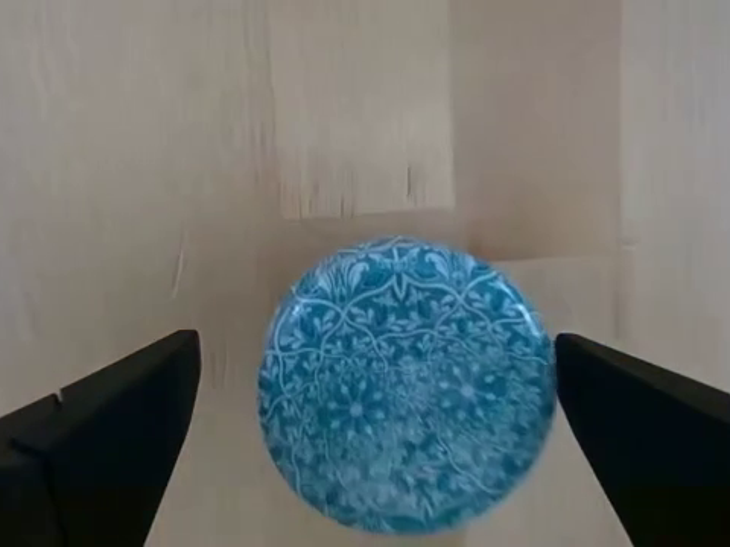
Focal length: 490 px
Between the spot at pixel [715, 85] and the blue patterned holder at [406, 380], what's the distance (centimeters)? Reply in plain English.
Close to 12.5 cm.
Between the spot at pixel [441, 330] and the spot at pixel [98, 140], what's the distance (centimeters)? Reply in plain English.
Close to 9.9 cm.
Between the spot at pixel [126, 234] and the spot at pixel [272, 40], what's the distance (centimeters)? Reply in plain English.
Close to 6.4 cm.
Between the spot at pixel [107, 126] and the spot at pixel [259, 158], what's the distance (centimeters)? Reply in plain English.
Close to 4.0 cm.
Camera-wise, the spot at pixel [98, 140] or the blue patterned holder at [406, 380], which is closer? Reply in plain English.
The closer one is the blue patterned holder at [406, 380].
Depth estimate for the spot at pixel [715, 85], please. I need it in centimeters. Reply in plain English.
I'd say 14.3 cm.
